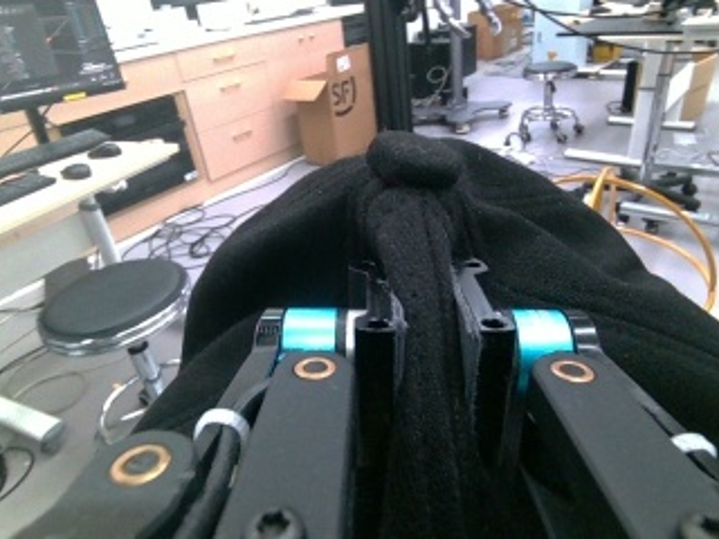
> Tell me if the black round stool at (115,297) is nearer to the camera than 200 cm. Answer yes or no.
yes
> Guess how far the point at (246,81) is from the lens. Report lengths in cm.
Around 280.4 cm.
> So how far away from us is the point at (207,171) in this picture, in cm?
The depth is 277.6 cm.
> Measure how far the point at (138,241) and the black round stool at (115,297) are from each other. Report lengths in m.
Estimated: 1.523 m.
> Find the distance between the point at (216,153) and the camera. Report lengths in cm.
Roughly 279.0 cm.
